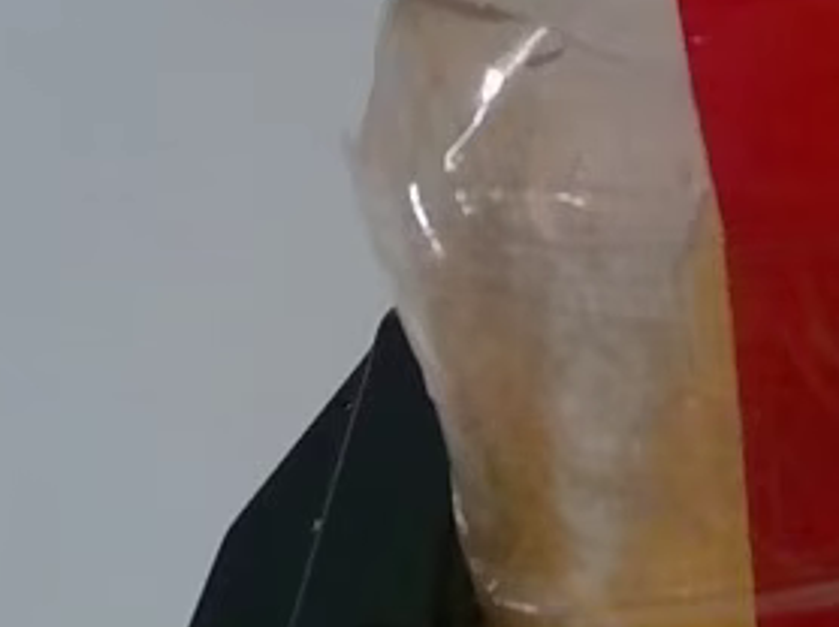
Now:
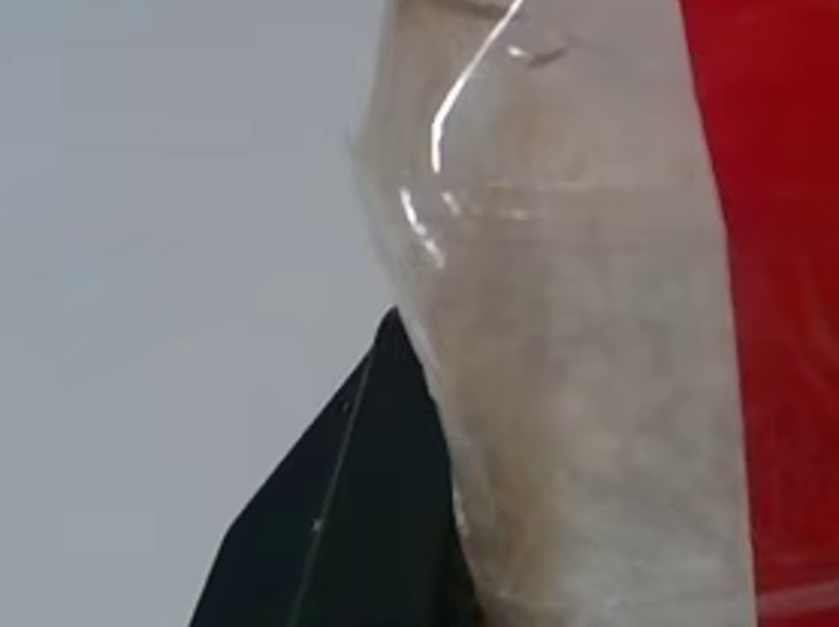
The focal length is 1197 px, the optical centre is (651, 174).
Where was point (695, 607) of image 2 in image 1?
moved
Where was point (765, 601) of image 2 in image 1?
moved
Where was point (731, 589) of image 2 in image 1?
moved
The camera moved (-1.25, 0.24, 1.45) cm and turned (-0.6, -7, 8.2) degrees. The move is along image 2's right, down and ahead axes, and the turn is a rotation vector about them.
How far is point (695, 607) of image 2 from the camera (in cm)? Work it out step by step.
Match in image 1: it moved, so can't triangulate
Estimated depth ≈ 6.4 cm
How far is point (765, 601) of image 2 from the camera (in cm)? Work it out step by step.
Match in image 1: it moved, so can't triangulate
Estimated depth ≈ 6.4 cm
